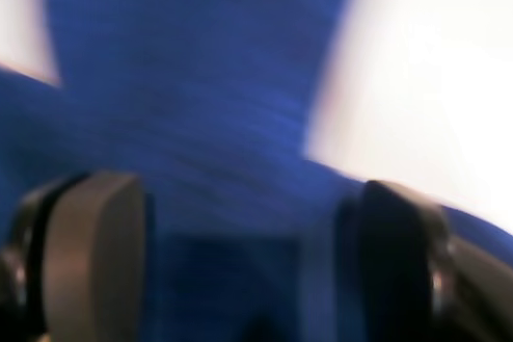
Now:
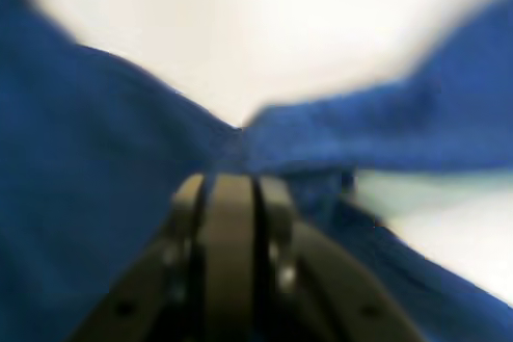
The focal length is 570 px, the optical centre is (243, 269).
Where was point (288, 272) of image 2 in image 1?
on the gripper
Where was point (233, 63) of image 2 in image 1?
out of view
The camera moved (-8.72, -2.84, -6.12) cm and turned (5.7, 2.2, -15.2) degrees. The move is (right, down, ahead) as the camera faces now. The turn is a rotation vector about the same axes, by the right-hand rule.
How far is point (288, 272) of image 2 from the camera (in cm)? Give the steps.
Match in image 1: it moves with the camera, so can't triangulate
Depth ≈ 9.3 cm
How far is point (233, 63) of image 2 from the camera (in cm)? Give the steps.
Match in image 1: out of view, so can't triangulate
Depth ≈ 24.6 cm
